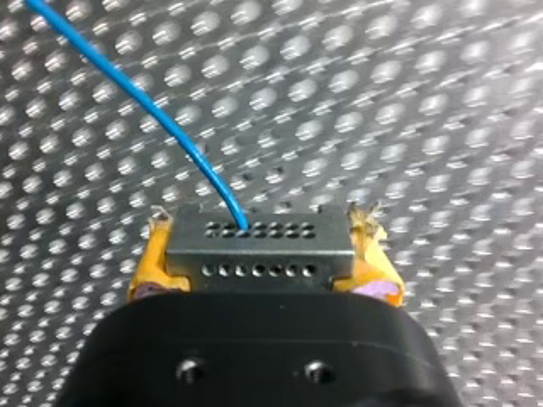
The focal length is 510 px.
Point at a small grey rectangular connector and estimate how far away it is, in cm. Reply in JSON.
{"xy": [291, 255], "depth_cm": 11.6}
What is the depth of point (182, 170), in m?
0.279
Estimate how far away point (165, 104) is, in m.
0.264
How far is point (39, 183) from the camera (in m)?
0.295
